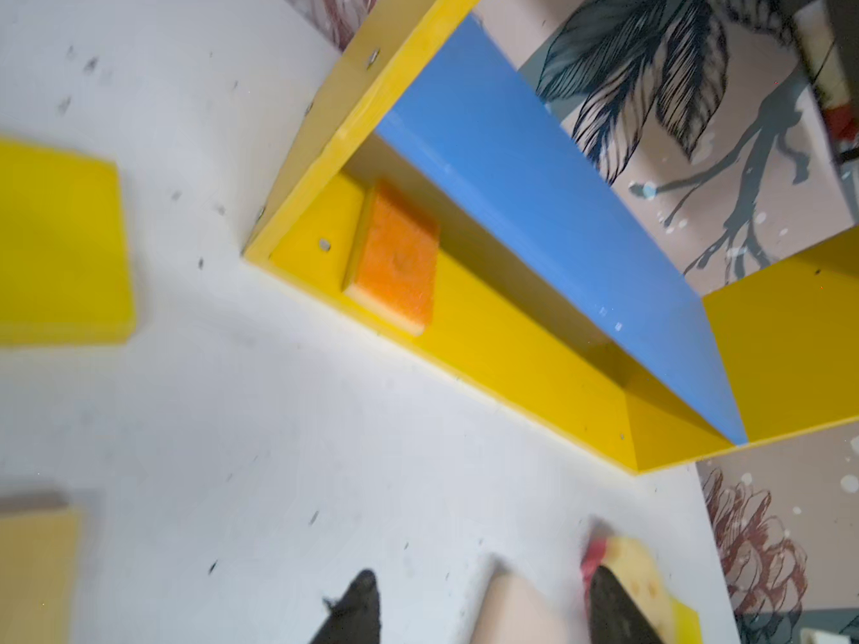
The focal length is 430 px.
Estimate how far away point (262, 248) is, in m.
0.27
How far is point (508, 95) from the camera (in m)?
0.34
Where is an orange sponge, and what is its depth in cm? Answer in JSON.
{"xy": [388, 282], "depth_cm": 32.5}
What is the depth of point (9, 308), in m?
0.17
